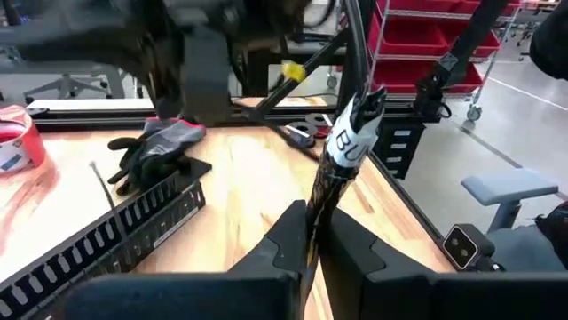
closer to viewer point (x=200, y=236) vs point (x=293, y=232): point (x=293, y=232)
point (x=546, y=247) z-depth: 52.6cm
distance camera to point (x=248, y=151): 59.7cm
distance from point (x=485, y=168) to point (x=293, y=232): 248.4cm
